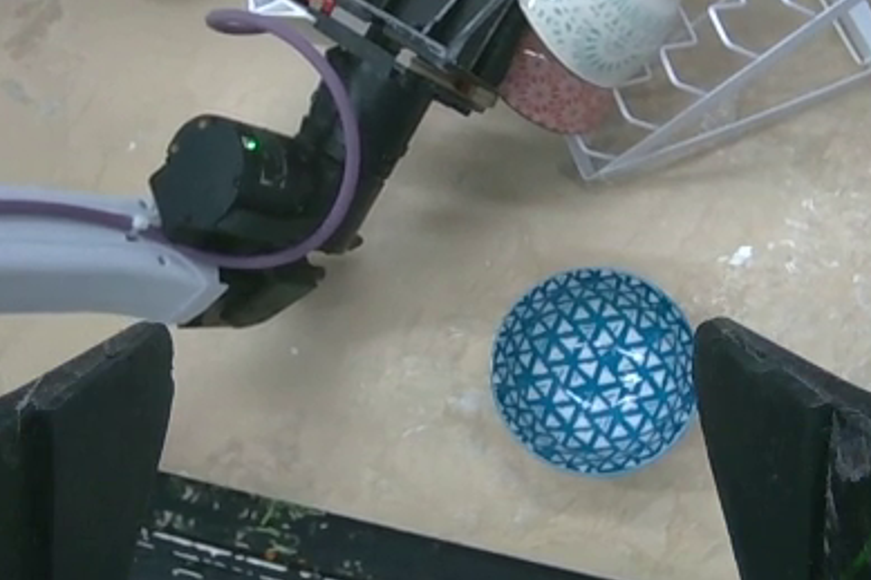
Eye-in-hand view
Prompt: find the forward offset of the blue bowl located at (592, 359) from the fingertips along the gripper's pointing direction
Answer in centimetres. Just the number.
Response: 20.1

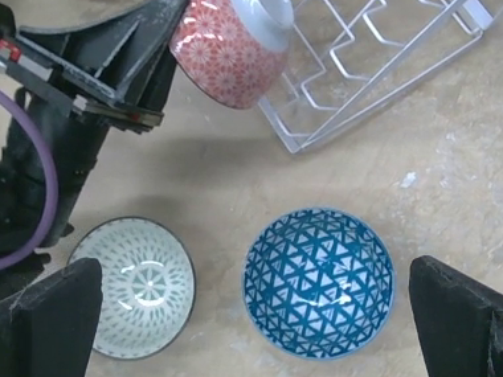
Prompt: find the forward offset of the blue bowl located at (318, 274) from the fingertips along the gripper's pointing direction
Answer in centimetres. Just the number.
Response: 15.7

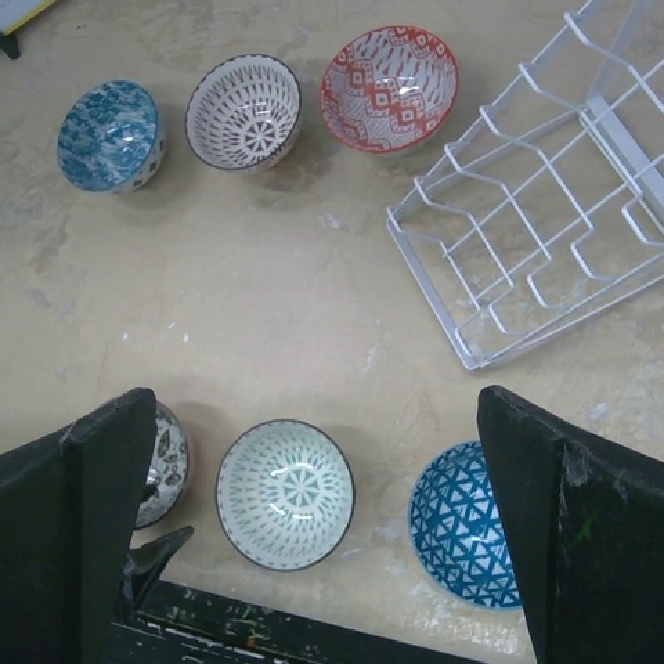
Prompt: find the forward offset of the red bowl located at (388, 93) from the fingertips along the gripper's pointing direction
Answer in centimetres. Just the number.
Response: 41.4

